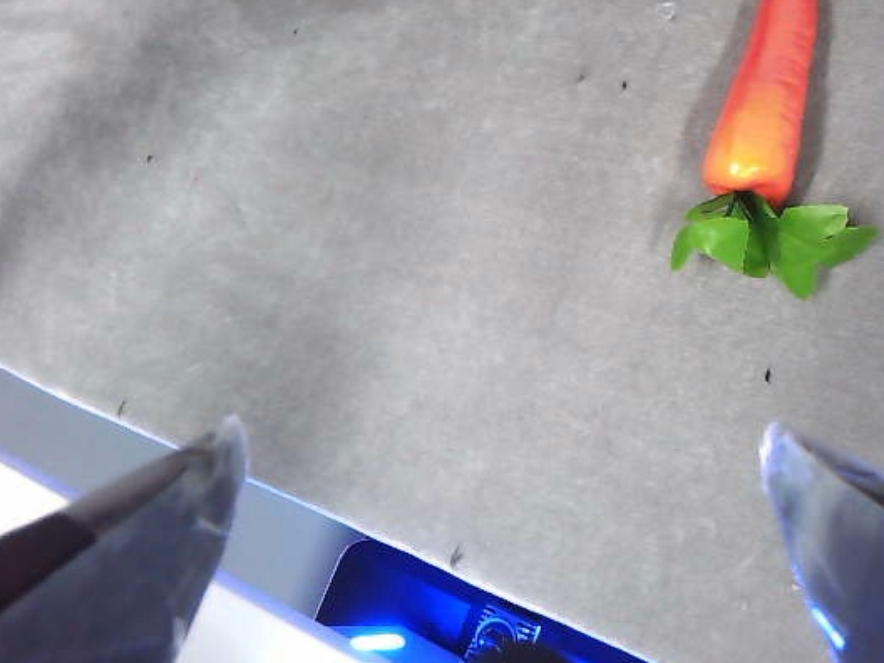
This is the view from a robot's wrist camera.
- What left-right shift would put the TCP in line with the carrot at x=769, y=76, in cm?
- Right by 11.6 centimetres
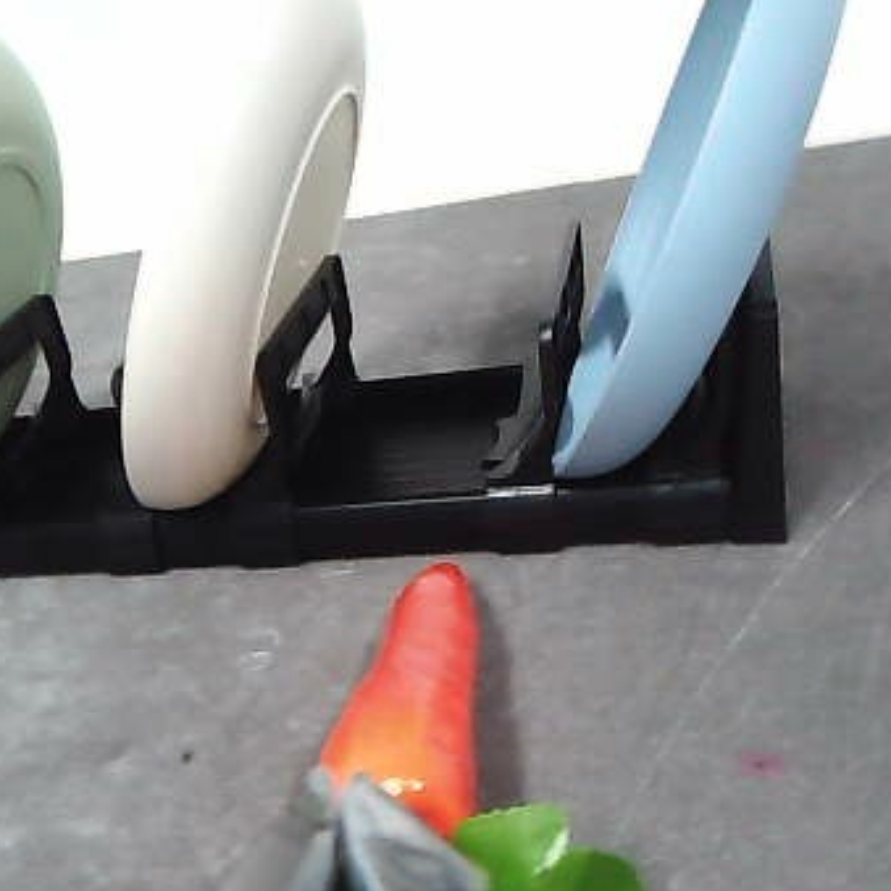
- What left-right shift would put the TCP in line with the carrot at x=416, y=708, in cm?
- Right by 1.9 centimetres
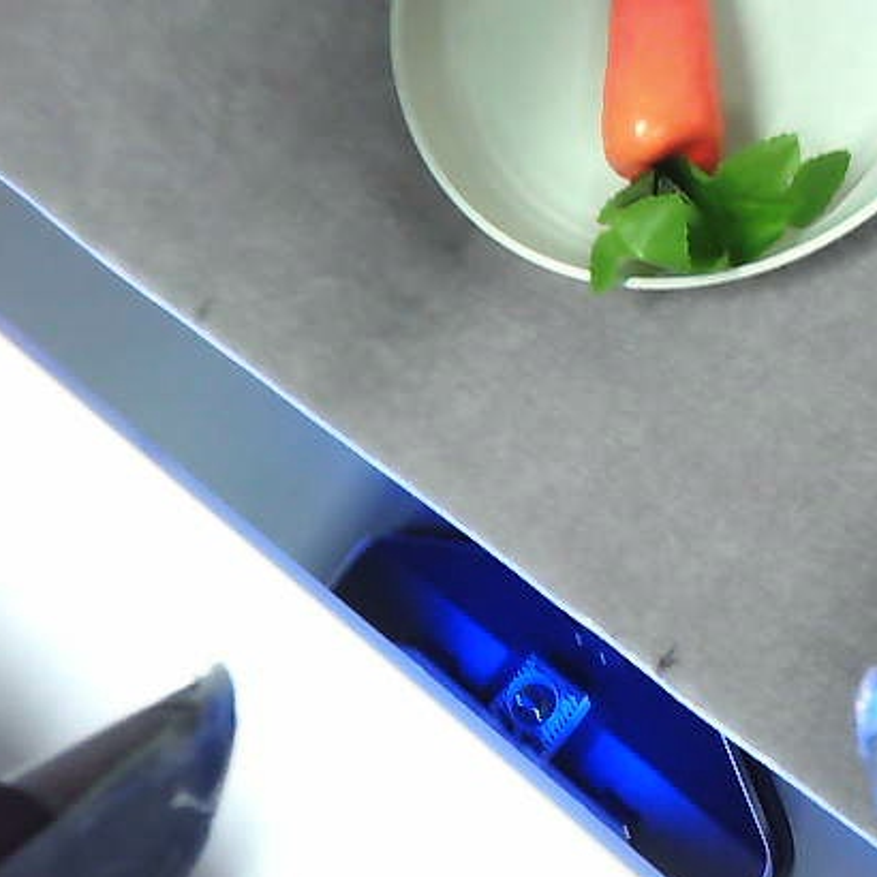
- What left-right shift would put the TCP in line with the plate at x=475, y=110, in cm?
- Left by 2.8 centimetres
